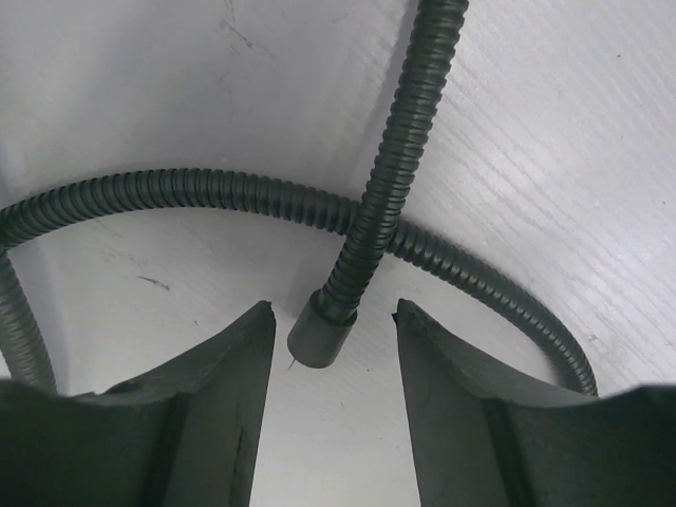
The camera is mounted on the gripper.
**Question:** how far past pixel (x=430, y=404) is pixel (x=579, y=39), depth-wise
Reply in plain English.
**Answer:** Along the optical axis, pixel (x=579, y=39) lies beyond pixel (x=430, y=404) by 1.4 inches.

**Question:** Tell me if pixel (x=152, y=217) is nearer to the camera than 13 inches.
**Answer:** Yes

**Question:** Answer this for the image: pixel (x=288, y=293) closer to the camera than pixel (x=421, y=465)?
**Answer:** No

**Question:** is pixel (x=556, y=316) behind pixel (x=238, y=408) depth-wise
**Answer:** Yes

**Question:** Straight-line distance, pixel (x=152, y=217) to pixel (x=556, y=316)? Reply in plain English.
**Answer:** The Euclidean distance from pixel (x=152, y=217) to pixel (x=556, y=316) measures 6.7 inches.

